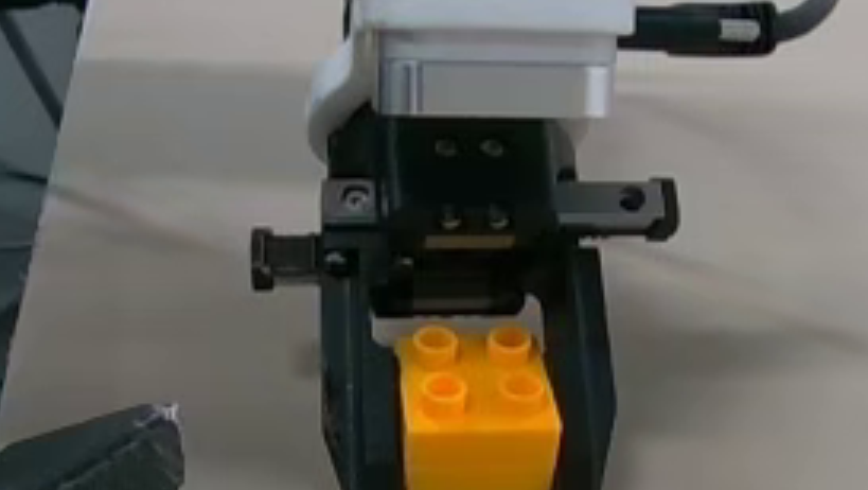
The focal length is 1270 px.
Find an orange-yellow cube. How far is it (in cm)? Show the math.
Position in the image: (484, 424)
Opposite edges: (405, 446), (557, 440)
Apparent span = sqrt((557 - 405)^2 + (446 - 440)^2) = 152 px
Physical span: about 2.9 cm
Distance from the camera = focal length * physical span / apparent span = 1270 * 2.9 / 152 = 24.2 cm
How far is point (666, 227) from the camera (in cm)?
27.2
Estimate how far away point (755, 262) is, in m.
0.341
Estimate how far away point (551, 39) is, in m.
0.216
